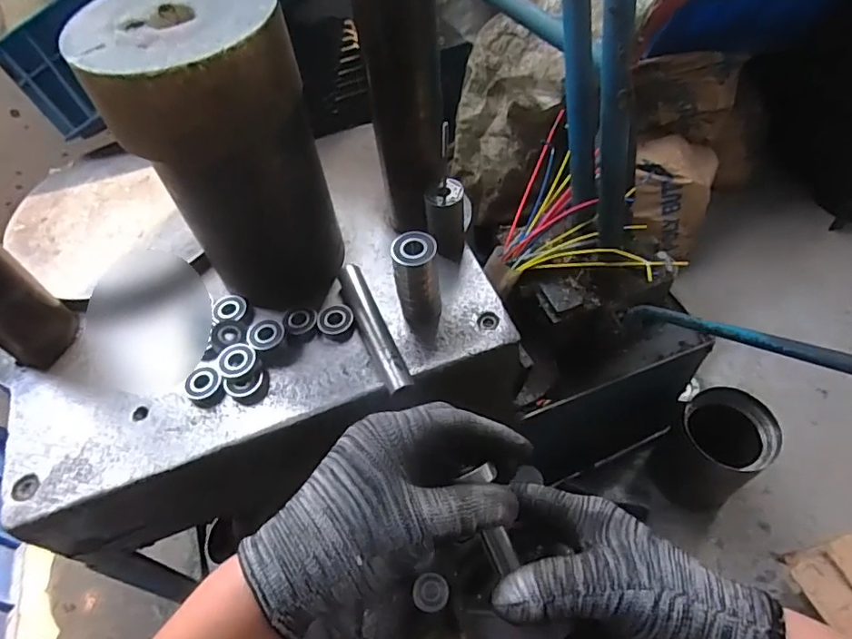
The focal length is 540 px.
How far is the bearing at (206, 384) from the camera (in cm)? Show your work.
Opposite edges: (204, 366), (204, 407)
Real size ≈ 3.7 cm
Apparent size = 407 − 366 = 41 px
Depth = focal length × real size ÷ apparent size = 540 × 3.7 ÷ 41 = 48.7 cm
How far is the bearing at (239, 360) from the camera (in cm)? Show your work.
Opposite edges: (217, 360), (256, 360)
Real size ≈ 3.5 cm
Apparent size = 256 − 217 = 39 px
Depth = focal length × real size ÷ apparent size = 540 × 3.5 ÷ 39 = 48.5 cm
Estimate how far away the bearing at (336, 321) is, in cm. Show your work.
Opposite edges: (317, 323), (355, 323)
Real size ≈ 3.7 cm
Apparent size = 355 − 317 = 38 px
Depth = focal length × real size ÷ apparent size = 540 × 3.7 ÷ 38 = 52.6 cm
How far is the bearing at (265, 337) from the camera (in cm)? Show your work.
Opposite edges: (246, 335), (285, 335)
Real size ≈ 3.6 cm
Apparent size = 285 − 246 = 39 px
Depth = focal length × real size ÷ apparent size = 540 × 3.6 ÷ 39 = 49.8 cm
